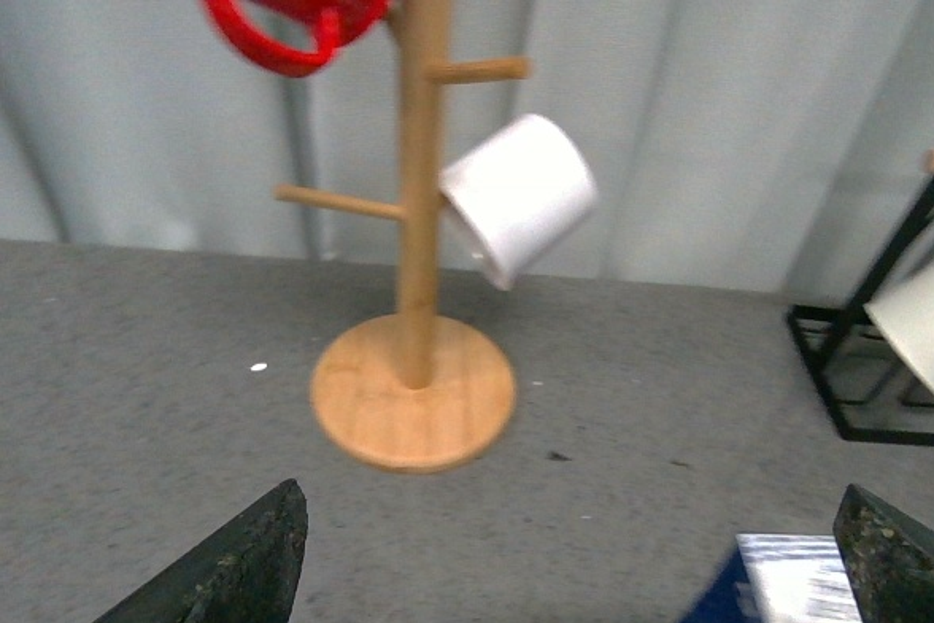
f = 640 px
* **end effector lateral offset to the red cup:** 6.7 cm to the left
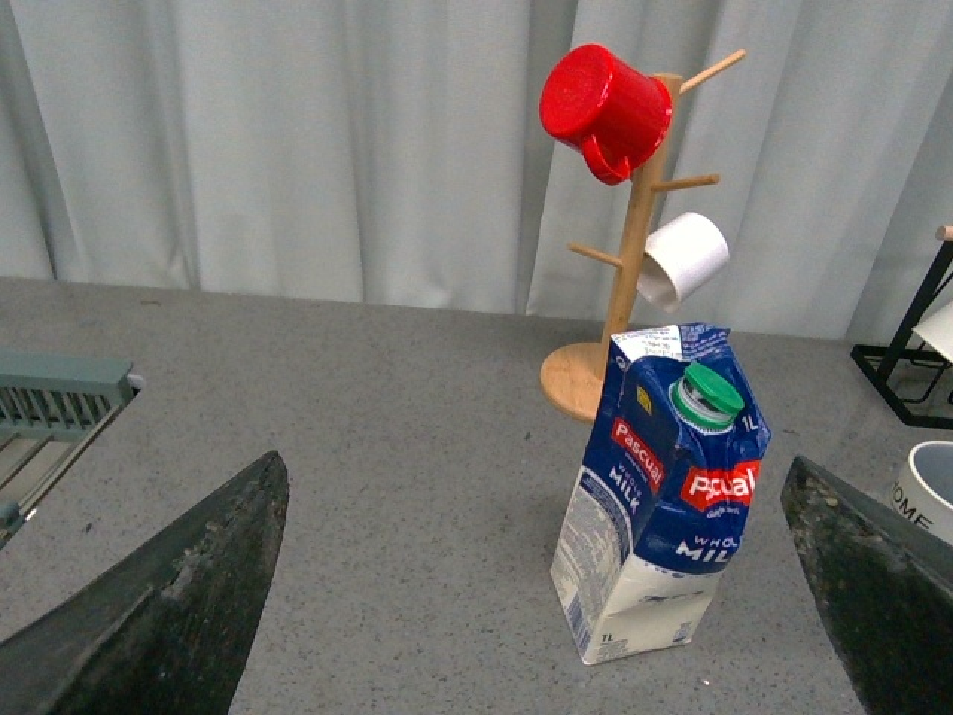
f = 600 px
* **end effector lateral offset to the red cup:** 7.9 cm to the right
